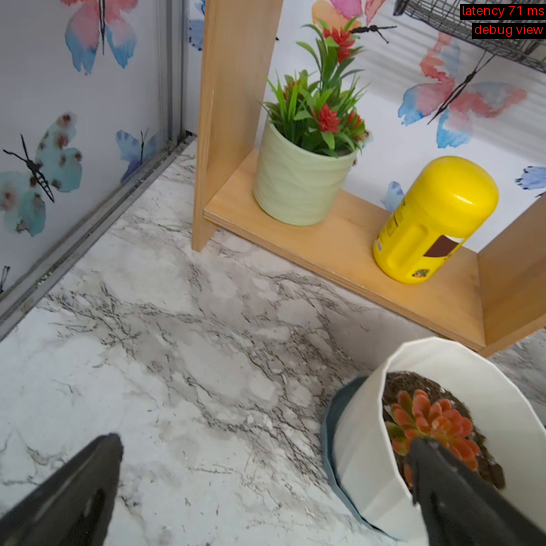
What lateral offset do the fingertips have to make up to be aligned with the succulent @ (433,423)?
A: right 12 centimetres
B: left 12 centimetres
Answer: A
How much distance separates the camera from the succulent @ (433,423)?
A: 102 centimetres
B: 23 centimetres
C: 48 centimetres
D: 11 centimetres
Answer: B
